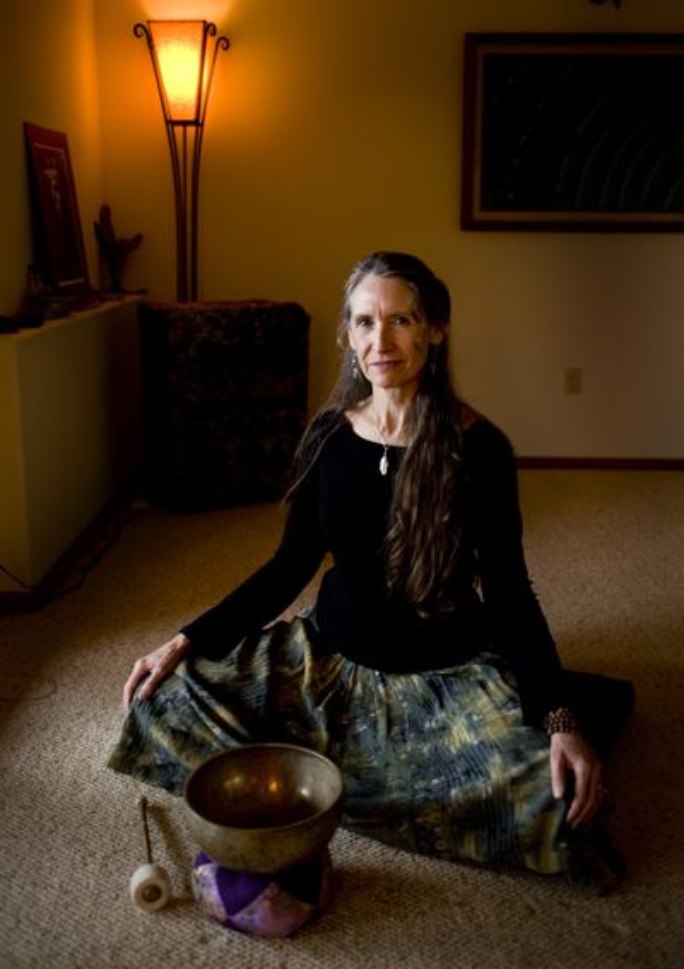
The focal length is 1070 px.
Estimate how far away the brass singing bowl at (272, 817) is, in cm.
147.6
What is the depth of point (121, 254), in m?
3.703
